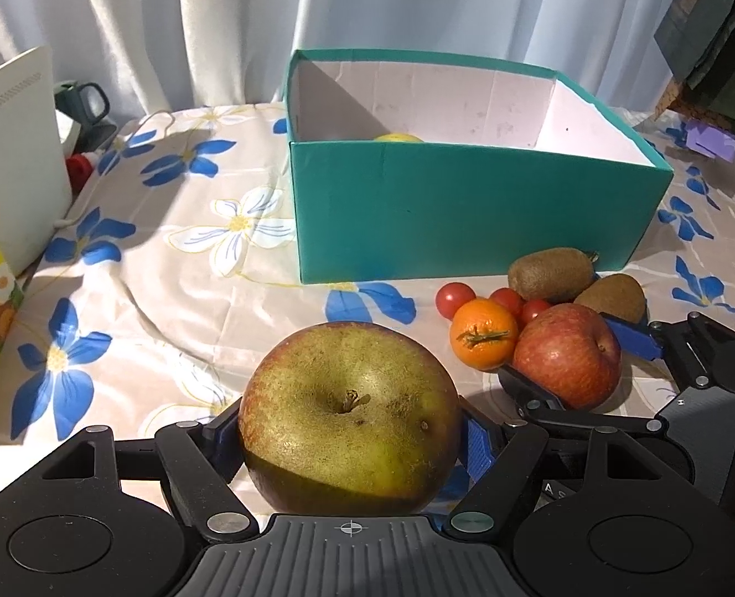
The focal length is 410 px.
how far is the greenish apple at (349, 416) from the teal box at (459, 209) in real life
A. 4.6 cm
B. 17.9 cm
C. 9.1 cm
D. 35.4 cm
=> B. 17.9 cm
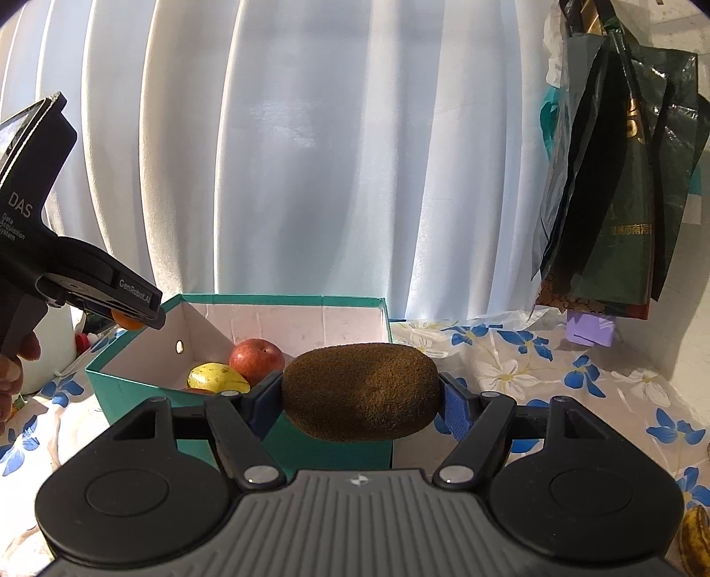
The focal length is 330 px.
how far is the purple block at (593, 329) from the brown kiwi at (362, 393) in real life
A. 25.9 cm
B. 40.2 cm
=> B. 40.2 cm
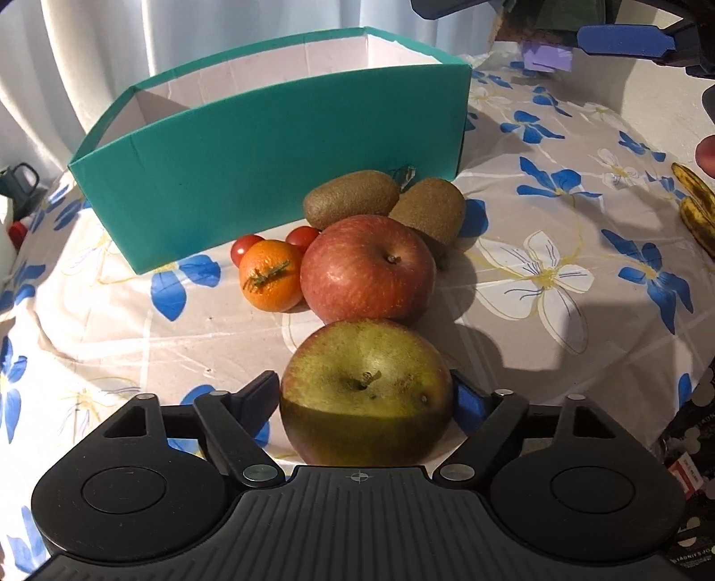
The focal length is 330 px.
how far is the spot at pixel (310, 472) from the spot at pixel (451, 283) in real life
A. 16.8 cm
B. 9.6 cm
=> A. 16.8 cm
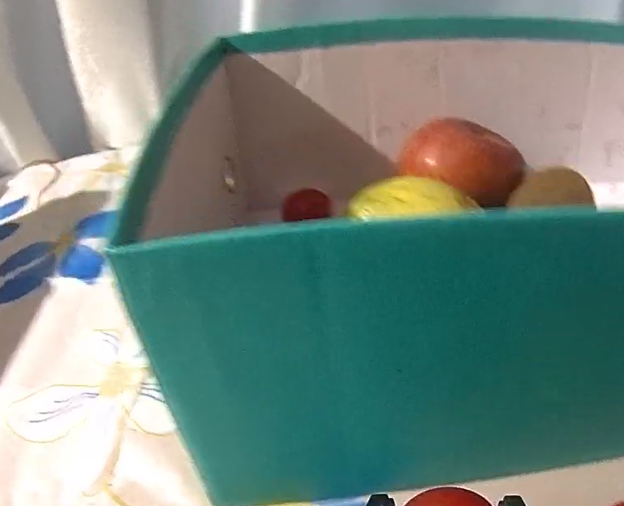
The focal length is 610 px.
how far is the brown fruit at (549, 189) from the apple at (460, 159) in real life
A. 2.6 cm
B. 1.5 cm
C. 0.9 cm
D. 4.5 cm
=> D. 4.5 cm
